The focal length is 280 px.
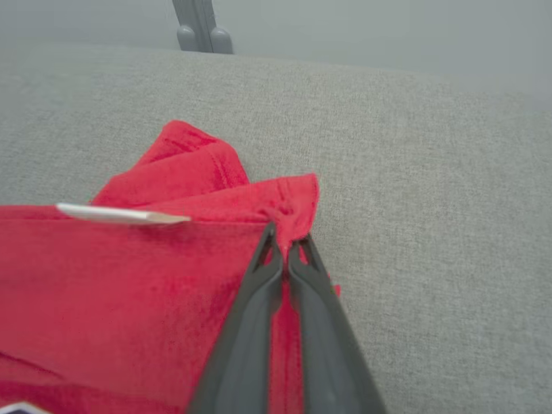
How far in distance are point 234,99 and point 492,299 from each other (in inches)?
9.24

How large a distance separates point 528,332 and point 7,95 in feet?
1.439

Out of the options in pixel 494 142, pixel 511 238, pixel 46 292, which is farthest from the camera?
pixel 494 142

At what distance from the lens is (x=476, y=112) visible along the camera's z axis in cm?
24.6

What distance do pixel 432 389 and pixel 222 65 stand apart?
29.8cm

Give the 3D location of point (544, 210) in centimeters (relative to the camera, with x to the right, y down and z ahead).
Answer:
(19.0, 0.3, 19.5)

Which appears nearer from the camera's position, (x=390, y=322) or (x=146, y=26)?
(x=390, y=322)

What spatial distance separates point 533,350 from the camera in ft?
0.493

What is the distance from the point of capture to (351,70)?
0.900 ft

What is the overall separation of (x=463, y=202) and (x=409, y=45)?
43.3 centimetres

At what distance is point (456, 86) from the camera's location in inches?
10.47

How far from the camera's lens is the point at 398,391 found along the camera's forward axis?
141 millimetres

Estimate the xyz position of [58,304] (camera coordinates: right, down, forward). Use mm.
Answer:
(-104, 47, 133)

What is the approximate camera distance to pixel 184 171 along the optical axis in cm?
17.3

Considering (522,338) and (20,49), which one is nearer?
(522,338)

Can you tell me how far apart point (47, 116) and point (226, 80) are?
6.15 inches

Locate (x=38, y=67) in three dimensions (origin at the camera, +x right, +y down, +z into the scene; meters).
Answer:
(-0.241, -0.142, 0.277)

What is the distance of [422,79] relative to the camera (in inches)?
10.66

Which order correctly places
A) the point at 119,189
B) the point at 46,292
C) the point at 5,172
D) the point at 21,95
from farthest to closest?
the point at 21,95 > the point at 5,172 > the point at 119,189 > the point at 46,292

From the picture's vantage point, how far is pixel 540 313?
0.160m

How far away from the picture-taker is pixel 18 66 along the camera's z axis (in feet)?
0.911

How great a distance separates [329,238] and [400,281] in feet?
0.158

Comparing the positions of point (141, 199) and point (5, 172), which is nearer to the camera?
point (141, 199)
